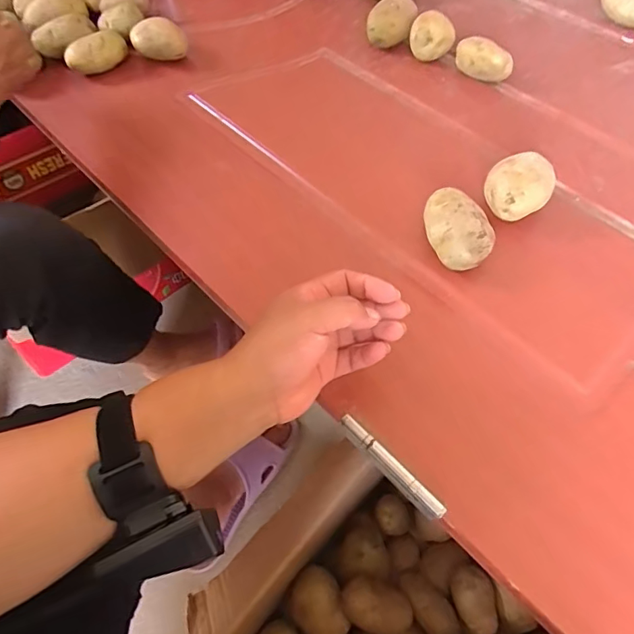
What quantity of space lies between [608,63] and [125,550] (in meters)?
0.732

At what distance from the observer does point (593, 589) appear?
0.337 metres

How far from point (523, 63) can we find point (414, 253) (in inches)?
13.31

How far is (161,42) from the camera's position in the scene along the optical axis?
623mm

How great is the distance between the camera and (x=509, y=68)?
567mm

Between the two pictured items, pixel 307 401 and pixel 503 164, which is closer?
pixel 307 401

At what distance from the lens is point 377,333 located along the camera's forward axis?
0.359 metres

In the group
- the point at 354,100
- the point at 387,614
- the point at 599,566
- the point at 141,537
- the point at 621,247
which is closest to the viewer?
the point at 141,537

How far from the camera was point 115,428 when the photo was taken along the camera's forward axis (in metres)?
0.300

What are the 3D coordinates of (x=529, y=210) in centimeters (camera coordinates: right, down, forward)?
(20.8, -10.4, 46.3)

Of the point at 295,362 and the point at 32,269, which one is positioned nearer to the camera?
the point at 295,362

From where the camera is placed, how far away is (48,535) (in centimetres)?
28.8

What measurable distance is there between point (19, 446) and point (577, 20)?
2.643ft

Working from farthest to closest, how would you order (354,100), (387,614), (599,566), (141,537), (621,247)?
(354,100) → (387,614) → (621,247) → (599,566) → (141,537)

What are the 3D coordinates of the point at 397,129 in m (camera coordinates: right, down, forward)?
(0.099, -0.229, 0.583)

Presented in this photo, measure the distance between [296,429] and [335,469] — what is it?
21.2 centimetres

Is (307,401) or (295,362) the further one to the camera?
(307,401)

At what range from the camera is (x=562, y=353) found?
1.388 feet

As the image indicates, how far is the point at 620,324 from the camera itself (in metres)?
0.426

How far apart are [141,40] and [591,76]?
0.574 metres

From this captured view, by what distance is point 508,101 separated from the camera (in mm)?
574

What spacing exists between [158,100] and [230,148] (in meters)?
0.139

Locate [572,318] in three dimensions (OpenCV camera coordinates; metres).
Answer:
(0.235, 0.001, 0.435)
